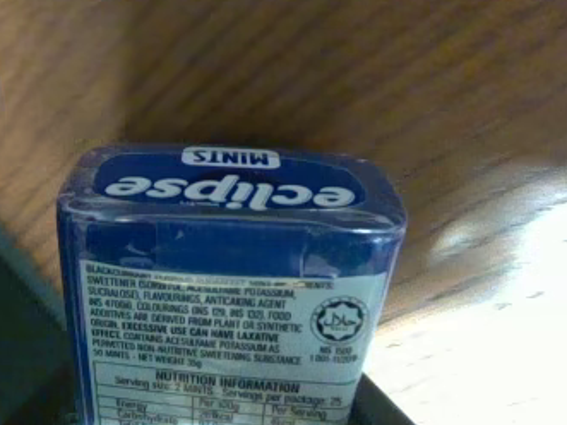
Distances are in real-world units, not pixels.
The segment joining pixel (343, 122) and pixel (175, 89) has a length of 3cm.
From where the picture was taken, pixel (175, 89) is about 9cm away.
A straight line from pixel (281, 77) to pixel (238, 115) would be 1cm long.
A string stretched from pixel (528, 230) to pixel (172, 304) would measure 5cm.
